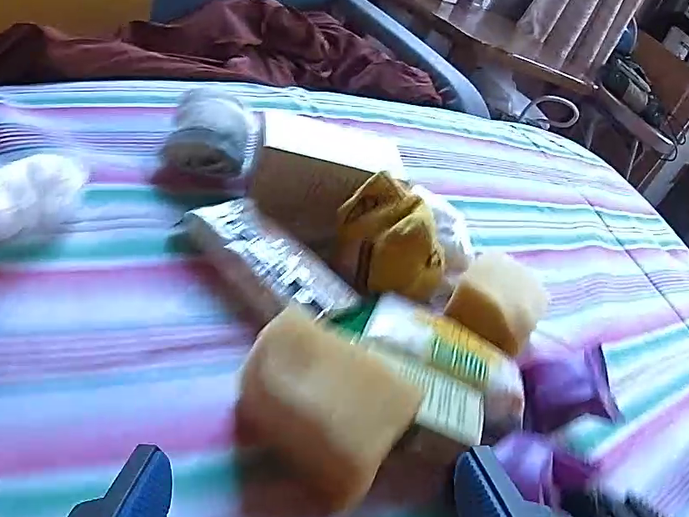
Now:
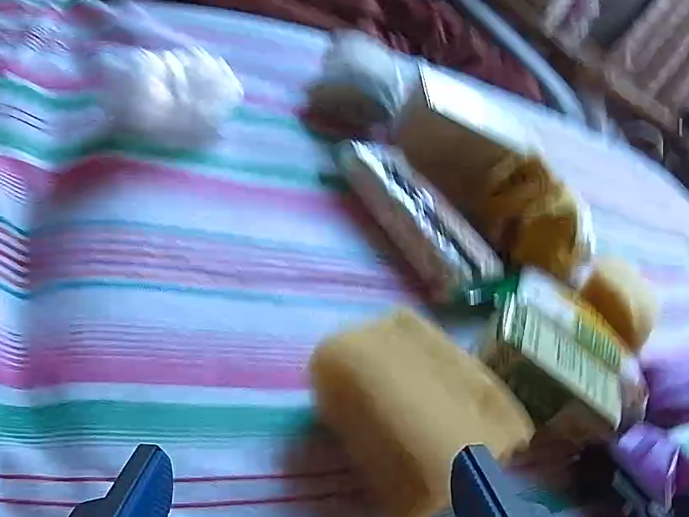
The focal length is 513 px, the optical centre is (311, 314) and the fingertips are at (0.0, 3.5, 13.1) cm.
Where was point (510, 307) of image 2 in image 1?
[358, 343]
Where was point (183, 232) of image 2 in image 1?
[42, 329]
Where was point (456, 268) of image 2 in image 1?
[303, 313]
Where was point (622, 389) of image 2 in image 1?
[488, 403]
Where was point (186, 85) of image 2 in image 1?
[30, 188]
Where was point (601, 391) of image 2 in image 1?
[457, 413]
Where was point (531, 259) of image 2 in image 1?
[387, 285]
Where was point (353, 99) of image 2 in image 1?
[206, 156]
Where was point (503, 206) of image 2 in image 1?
[357, 235]
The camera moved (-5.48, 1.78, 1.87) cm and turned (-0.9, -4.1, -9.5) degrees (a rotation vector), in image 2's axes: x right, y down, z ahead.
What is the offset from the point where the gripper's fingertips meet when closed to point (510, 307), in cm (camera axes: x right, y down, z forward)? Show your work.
In image 1: (358, 343)
Lens distortion: too large to triangulate
Depth by eye ~ 20.9 cm
Right of the camera ~ 8.5 cm
Down from the camera ~ -0.3 cm
Offset = (right, down, depth) - fingertips = (8.5, -0.3, 20.9) - (0.0, 3.5, 13.1) = (8.5, -3.8, 7.8) cm
If I closed now, would that point be between the fingertips? no
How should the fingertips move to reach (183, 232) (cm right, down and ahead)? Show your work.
In image 1: (42, 329)
Lens distortion: too large to triangulate
Depth by eye ~ 20.2 cm
Right of the camera ~ -5.2 cm
Down from the camera ~ -3.3 cm
Offset = (right, down, depth) - fingertips = (-5.2, -3.3, 20.2) - (0.0, 3.5, 13.1) = (-5.2, -6.8, 7.1) cm
If I closed now, would that point be between the fingertips? no
